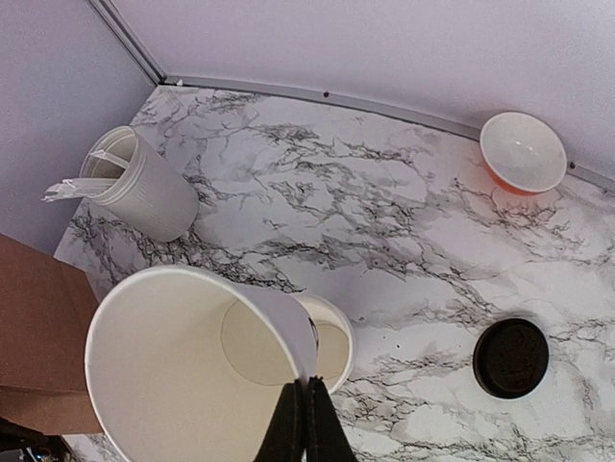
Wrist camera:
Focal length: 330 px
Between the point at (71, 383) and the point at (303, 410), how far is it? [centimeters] That's roughly 35.2 cm.
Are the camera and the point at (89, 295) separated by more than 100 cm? no
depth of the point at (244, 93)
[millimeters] It's 565 mm away.
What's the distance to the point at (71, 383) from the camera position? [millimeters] Close to 283 mm.
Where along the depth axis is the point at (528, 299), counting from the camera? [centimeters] Approximately 31.7 cm.
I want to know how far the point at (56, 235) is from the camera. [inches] 23.4 in, roughly.
